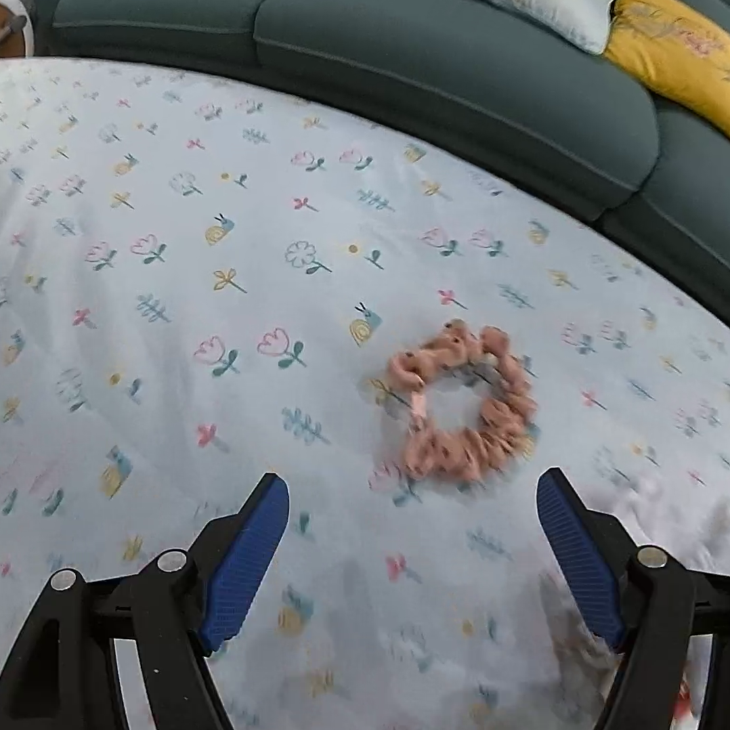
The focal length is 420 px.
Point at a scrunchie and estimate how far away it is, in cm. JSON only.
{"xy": [462, 454], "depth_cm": 17.5}
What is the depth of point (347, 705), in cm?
13.2
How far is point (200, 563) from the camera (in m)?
0.072
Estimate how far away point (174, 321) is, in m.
0.177
